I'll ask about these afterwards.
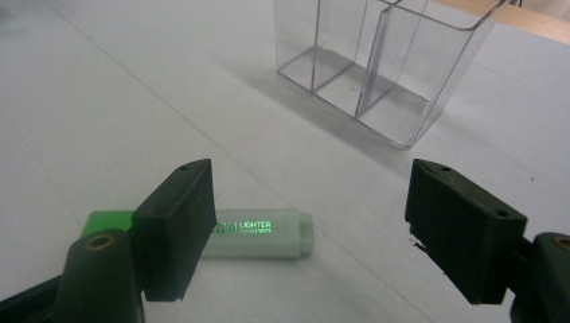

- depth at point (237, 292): 6 inches
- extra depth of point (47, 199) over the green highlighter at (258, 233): 1 inch
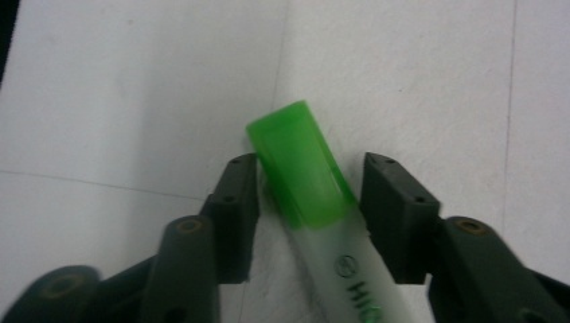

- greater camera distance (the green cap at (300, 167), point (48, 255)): point (48, 255)
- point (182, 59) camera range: 5 inches
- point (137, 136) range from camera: 4 inches
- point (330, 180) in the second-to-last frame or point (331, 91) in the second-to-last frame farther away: point (331, 91) in the second-to-last frame
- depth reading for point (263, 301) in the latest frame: 4 inches
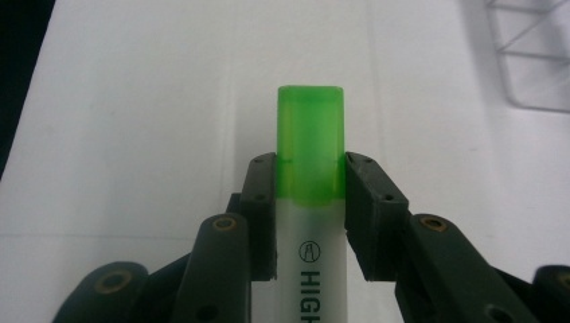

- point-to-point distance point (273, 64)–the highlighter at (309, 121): 4 inches
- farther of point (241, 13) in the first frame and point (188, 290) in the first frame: point (241, 13) in the first frame
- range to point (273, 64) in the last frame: 7 inches
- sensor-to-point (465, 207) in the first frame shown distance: 3 inches
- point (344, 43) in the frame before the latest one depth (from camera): 5 inches
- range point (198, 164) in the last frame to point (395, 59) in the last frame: 6 inches
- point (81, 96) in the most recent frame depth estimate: 6 inches
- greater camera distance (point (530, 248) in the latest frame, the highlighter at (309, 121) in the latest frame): point (530, 248) in the latest frame
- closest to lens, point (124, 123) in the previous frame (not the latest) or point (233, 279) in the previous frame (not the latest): point (233, 279) in the previous frame (not the latest)
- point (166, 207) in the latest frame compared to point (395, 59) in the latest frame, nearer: point (166, 207) in the latest frame
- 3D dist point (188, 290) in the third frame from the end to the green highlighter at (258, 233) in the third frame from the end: 2 inches
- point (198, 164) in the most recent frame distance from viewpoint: 6 inches
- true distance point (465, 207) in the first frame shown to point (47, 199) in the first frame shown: 9 inches
